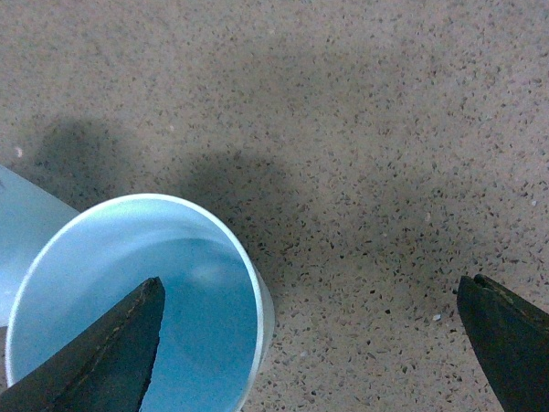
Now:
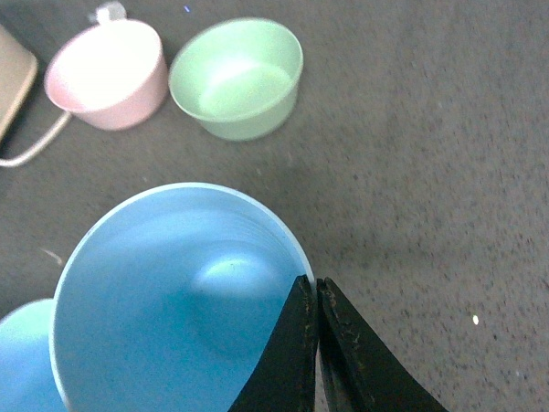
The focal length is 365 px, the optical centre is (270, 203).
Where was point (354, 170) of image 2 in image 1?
[377, 11]
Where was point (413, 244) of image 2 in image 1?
[451, 105]
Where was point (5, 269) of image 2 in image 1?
out of view
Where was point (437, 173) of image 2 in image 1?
[491, 14]
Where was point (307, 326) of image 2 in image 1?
on the gripper
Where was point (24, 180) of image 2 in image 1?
out of view
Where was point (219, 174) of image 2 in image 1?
[195, 17]
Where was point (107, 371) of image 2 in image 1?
moved
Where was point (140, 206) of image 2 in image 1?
moved
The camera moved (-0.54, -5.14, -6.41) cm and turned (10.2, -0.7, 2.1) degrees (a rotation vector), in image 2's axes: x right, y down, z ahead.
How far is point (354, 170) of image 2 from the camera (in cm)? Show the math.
Same point in image 1: (377, 11)
Lens distortion: small
Without the rotation = (377, 11) rotated by (-10.2, 0.7, -2.1) degrees = (368, 84)
Parallax in y = 84 − 170 = -86 px
Pixels from centre = 84 − 203 = -119 px
Depth = (focal length × move down − pixels from centre × move ahead) / parallax = (365 × (-5.14) − (-119) × (-6.41)) / (-86) = (-1876.1 − 762.79) / (-86) = -2638.89 / (-86) = 30.7 cm
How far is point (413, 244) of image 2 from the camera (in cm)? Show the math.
Same point in image 1: (451, 105)
Lens distortion: small
Without the rotation = (451, 105) rotated by (-10.2, 0.7, -2.1) degrees = (448, 165)
Parallax in y = 165 − 244 = -79 px
Pixels from centre = 165 − 203 = -38 px
Depth = (focal length × move down − pixels from centre × move ahead) / parallax = (365 × (-5.14) − (-38) × (-6.41)) / (-79) = (-1876.1 − 243.58) / (-79) = -2119.68 / (-79) = 26.8 cm
